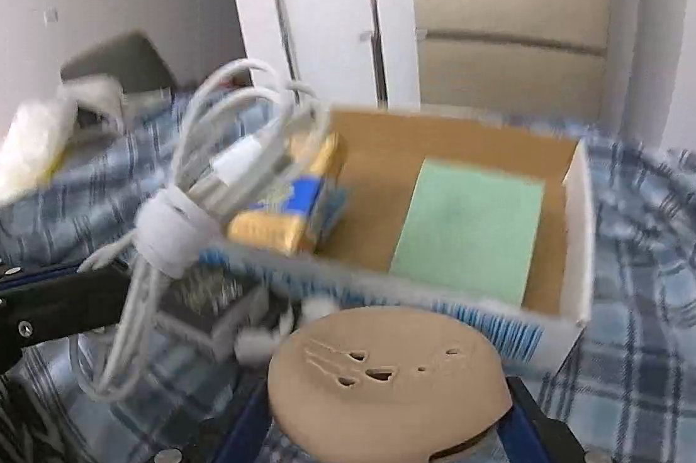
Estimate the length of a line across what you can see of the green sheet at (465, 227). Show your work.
Physical size ≈ 6.9 cm
Edge pixels: (408, 214), (533, 244)
Apparent size = √((533 - 408)² + (244 - 214)²) = 129 px
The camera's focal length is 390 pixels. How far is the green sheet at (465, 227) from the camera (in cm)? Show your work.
Distance from the camera = focal length · physical size / apparent size = 390 · 6.9 / 129 = 20.9 cm
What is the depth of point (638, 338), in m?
0.17
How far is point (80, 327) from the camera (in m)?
0.09
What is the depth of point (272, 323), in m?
0.20
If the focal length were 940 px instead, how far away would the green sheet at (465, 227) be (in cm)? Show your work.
Distance from the camera = focal length · physical size / apparent size = 940 · 6.9 / 129 = 50.3 cm
